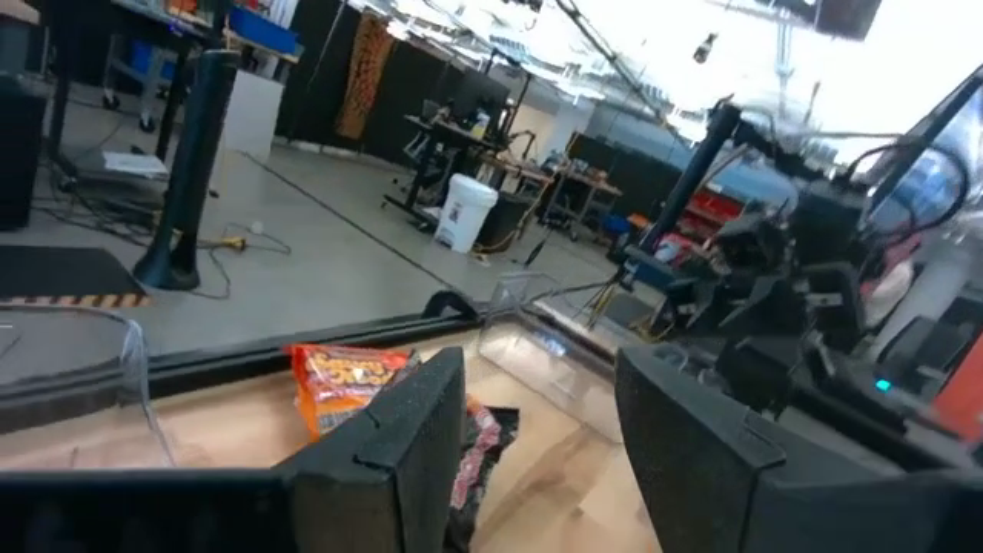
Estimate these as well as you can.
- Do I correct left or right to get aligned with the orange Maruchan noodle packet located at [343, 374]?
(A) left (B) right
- (A) left
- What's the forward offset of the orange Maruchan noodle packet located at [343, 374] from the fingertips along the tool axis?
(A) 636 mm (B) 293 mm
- (B) 293 mm
